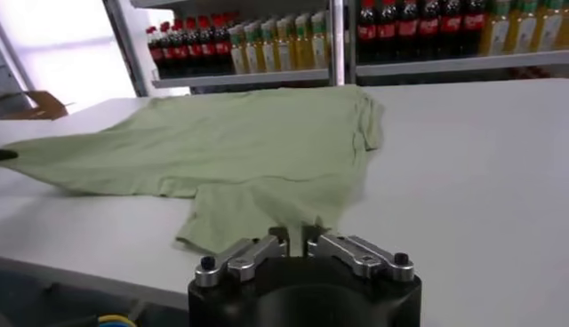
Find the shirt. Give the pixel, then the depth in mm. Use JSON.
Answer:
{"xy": [231, 151], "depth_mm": 472}

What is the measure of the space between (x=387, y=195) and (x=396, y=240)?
0.238 feet

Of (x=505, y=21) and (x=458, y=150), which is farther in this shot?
(x=505, y=21)

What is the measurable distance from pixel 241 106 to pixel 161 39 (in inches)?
37.03

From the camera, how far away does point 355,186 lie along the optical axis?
1.183 ft

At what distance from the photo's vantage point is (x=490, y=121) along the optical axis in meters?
0.466

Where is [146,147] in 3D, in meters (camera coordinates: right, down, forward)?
(-0.250, -0.035, 0.519)

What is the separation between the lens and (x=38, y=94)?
2.510 m

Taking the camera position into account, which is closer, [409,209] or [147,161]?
[409,209]

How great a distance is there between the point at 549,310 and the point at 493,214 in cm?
10.4

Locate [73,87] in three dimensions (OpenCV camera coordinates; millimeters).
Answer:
(-1820, -674, 2479)

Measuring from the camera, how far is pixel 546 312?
0.203 metres

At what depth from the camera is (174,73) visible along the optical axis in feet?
4.653

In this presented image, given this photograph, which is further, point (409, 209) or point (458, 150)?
point (458, 150)

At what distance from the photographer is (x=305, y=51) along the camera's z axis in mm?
1199

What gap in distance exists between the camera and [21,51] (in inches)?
96.43

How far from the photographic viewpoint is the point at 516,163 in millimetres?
361

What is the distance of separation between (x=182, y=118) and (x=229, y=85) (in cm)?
97.5
